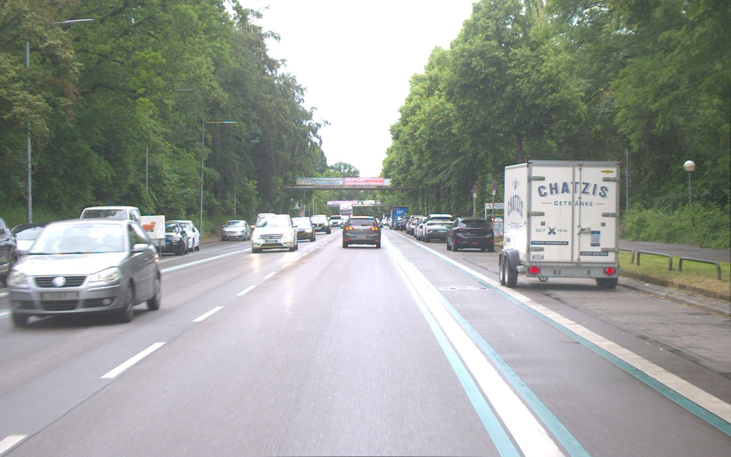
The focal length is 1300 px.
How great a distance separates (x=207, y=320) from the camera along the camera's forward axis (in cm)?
1794

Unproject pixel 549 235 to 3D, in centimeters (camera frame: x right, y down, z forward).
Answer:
(362, 22, 2541)

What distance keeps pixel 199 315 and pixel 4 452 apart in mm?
10736

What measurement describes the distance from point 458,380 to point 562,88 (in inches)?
1724

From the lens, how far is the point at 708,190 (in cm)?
6310

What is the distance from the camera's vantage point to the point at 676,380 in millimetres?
11959

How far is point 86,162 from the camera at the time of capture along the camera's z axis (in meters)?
53.5

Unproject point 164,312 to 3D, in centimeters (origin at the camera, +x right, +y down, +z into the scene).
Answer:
(-308, 136, 2023)

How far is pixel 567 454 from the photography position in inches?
323

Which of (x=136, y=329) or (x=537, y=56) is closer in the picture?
(x=136, y=329)

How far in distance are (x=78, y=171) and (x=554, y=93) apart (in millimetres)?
20186

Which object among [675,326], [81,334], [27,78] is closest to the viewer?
[81,334]

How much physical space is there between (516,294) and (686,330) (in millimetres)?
7609

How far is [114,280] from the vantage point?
17907mm

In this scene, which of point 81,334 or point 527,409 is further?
point 81,334

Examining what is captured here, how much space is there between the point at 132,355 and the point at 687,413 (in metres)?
6.06

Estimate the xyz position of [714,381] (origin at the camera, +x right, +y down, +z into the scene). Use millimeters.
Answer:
(3194, 1420, 11856)

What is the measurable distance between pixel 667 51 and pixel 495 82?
13.2m

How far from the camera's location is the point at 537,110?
5590 centimetres

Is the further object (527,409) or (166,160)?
(166,160)

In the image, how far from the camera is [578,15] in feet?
149

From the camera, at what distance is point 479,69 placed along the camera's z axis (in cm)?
5599

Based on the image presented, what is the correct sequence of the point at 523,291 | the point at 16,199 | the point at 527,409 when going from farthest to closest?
the point at 16,199
the point at 523,291
the point at 527,409
